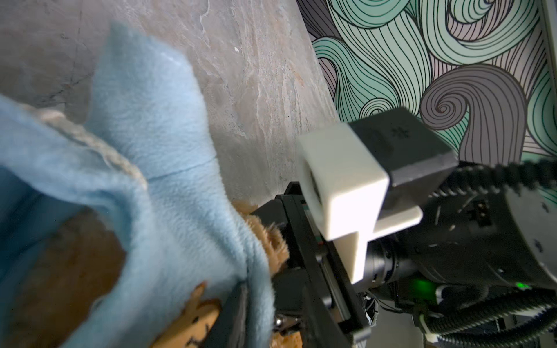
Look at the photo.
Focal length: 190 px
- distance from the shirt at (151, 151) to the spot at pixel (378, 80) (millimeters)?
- 652 millimeters
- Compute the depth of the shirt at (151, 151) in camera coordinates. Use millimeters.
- It's about 67 millimeters away.
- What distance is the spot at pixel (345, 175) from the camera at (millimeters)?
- Its depth is about 62 millimeters.
